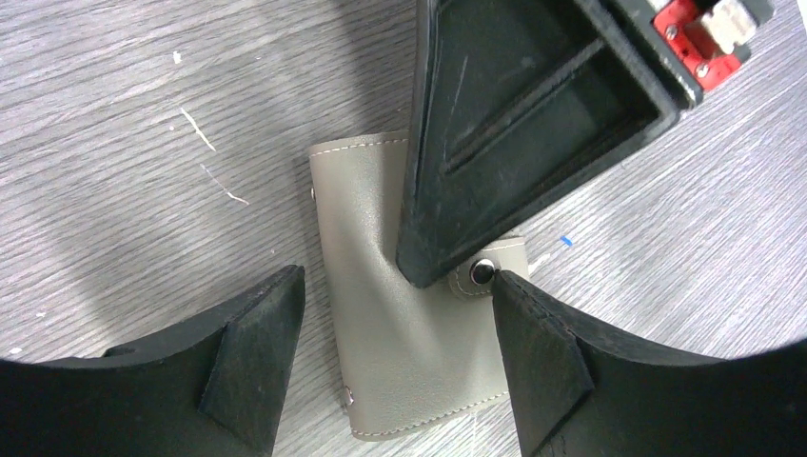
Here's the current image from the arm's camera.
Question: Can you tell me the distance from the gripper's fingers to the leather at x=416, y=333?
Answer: about 0.8 inches

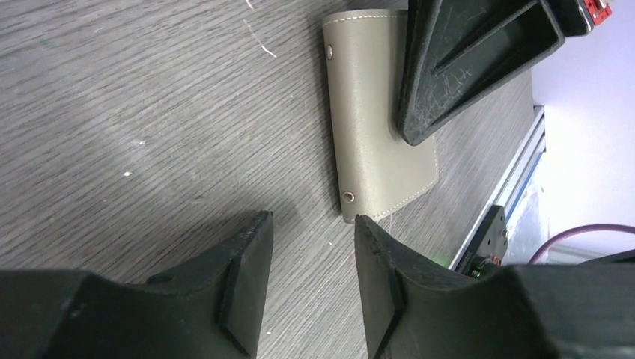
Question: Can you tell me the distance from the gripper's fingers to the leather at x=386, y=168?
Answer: about 2.1 inches

